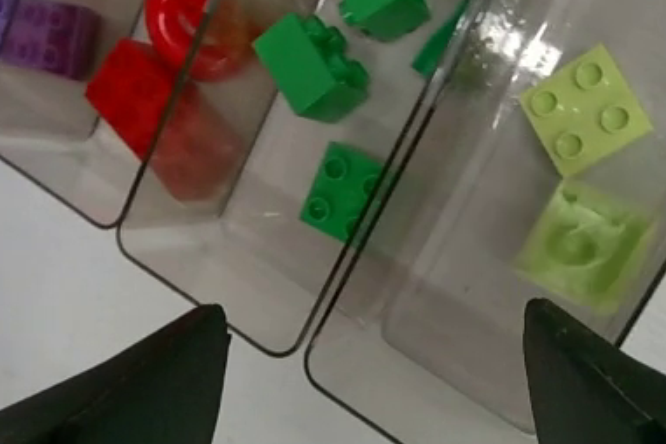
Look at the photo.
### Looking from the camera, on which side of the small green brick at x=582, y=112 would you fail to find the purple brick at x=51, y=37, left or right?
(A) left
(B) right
B

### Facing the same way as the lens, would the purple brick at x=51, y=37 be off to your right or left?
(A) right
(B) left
B

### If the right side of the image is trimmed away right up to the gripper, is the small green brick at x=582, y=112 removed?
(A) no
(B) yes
B

